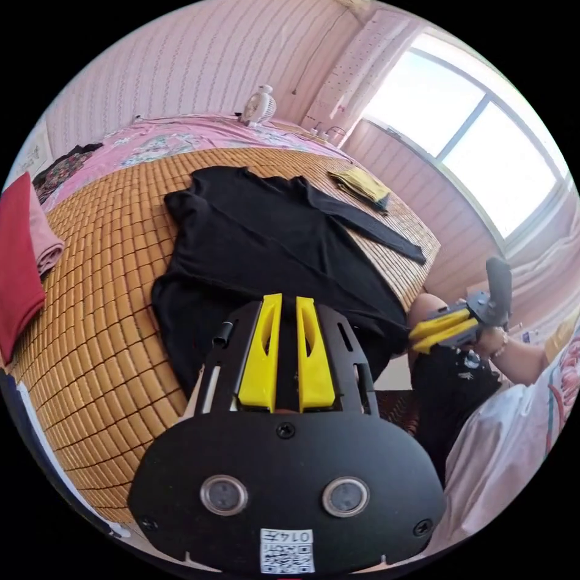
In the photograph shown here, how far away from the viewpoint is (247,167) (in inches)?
15.30

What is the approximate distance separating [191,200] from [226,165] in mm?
210

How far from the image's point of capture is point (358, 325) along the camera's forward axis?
0.861 ft

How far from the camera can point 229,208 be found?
1.016 feet

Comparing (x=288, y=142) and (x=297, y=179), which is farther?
(x=288, y=142)

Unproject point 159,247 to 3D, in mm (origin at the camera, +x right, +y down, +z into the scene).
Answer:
(-211, -70, 229)

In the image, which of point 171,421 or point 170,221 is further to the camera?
point 170,221

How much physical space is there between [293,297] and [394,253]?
14.91 inches

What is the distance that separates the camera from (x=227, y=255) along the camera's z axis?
252 mm

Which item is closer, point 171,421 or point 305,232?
point 171,421

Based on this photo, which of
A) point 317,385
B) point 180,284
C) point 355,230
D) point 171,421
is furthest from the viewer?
point 355,230

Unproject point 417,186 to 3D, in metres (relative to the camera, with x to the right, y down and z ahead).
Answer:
(1.026, -0.851, 1.014)

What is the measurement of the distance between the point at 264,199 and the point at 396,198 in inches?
33.67

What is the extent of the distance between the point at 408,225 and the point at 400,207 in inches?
6.66

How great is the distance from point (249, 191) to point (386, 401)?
623 mm

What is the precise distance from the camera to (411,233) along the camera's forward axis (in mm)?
598

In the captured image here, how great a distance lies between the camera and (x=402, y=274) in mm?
412

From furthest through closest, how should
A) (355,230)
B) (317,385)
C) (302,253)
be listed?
(355,230) > (302,253) > (317,385)

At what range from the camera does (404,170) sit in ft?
3.381

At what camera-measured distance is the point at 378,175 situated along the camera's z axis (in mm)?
1210

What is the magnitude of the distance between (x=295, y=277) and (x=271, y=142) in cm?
74.9

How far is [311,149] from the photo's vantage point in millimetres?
736

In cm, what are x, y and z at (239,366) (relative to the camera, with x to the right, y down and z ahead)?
(-2.2, 3.4, 7.0)
